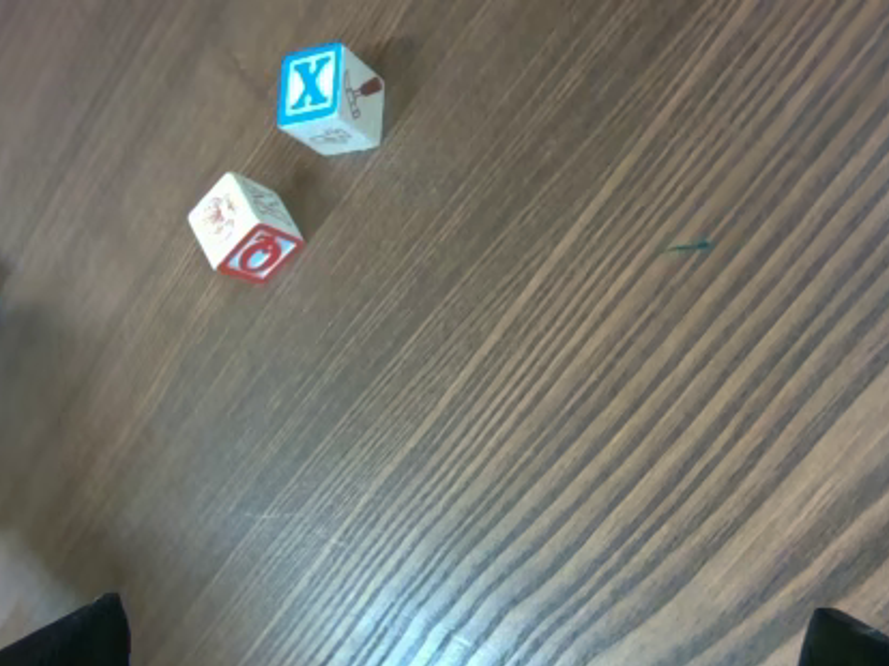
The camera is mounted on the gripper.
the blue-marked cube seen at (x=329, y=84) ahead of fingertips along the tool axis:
21.2 cm
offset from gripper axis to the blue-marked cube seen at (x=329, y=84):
left 5.2 cm, up 6.6 cm
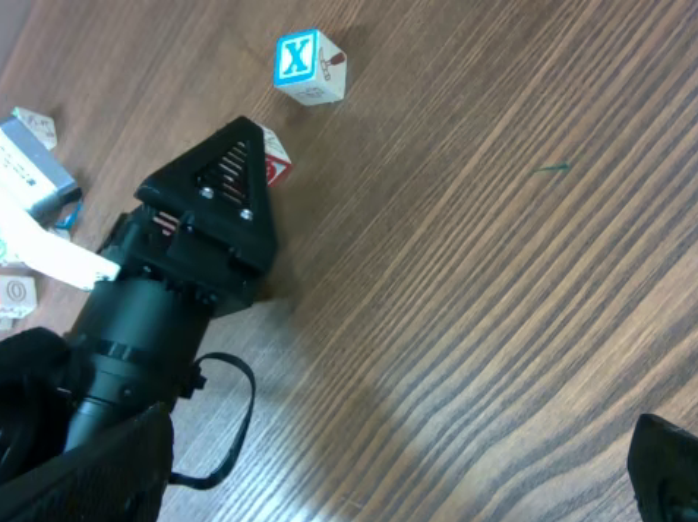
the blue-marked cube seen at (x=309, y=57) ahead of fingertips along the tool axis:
21.2 cm
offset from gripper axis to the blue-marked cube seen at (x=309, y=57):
left 5.2 cm, up 6.6 cm
